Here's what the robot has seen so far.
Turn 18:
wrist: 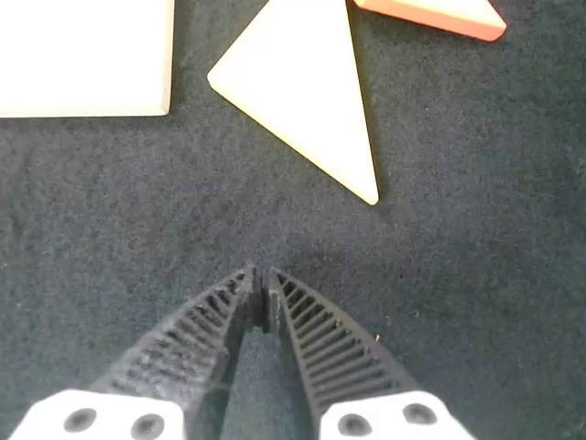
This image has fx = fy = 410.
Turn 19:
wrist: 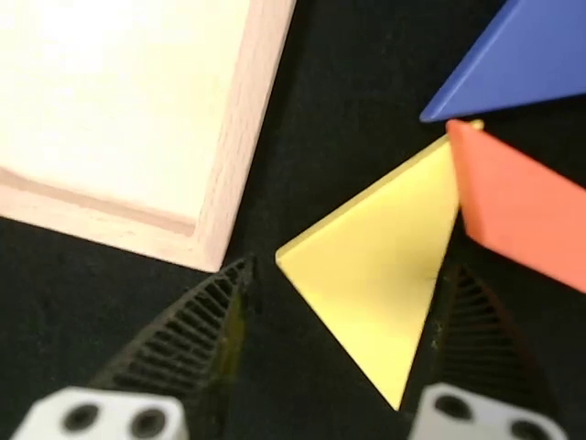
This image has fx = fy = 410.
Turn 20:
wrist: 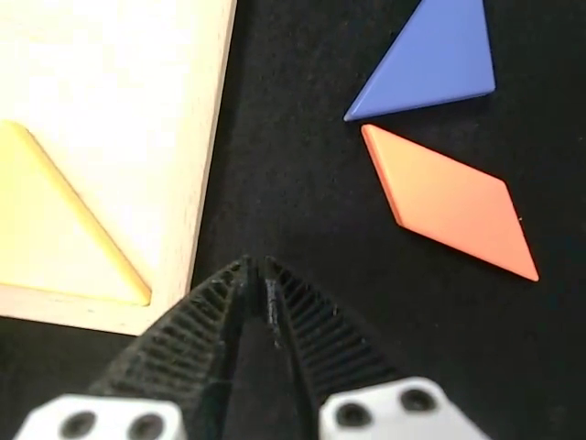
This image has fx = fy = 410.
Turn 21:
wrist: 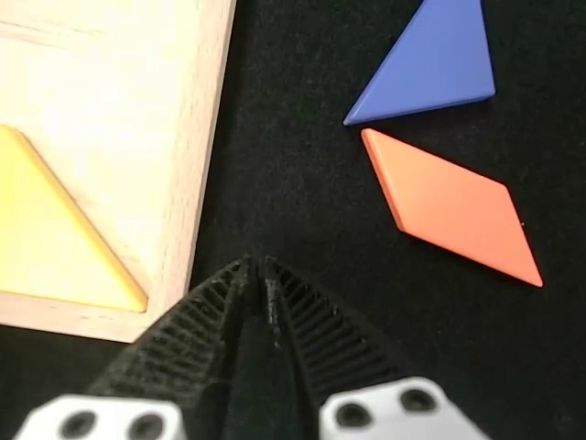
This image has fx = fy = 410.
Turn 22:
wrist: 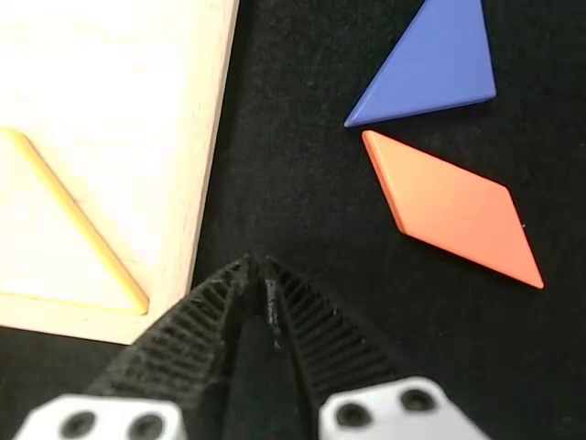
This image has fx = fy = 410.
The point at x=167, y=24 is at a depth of 5.3 inches.
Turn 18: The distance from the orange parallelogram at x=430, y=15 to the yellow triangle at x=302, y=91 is 1.9 inches.
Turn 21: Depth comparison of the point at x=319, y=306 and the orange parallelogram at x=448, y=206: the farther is the orange parallelogram at x=448, y=206.
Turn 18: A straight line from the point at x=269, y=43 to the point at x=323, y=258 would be 3.0 inches long.
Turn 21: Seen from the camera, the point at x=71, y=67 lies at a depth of 5.2 inches.
